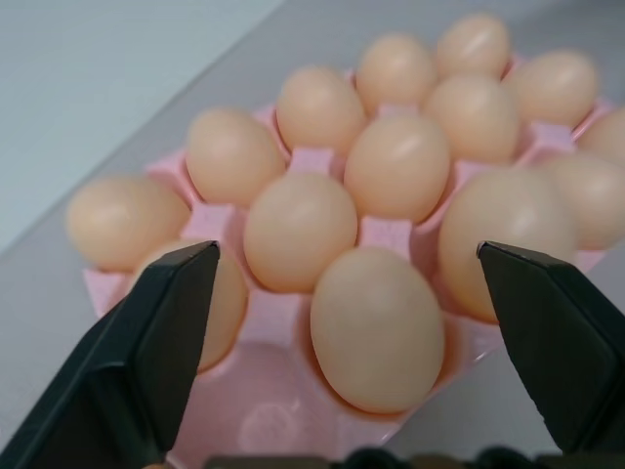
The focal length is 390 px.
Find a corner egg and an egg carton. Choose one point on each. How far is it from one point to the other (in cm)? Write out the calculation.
Corner egg: pixel (513, 207), depth ≈ 11.2 cm
Egg carton: pixel (266, 401), depth ≈ 11.3 cm
Offset across the image ≈ 9.3 cm
Depth offset = 11.3 − 11.2 = 0.1 cm
Distance = √(offset across the image² + depth offset²) = √(9.3² + 0.1²) = 9.3 cm
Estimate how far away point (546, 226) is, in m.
0.109
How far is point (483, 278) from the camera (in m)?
0.108
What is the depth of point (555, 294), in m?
0.071
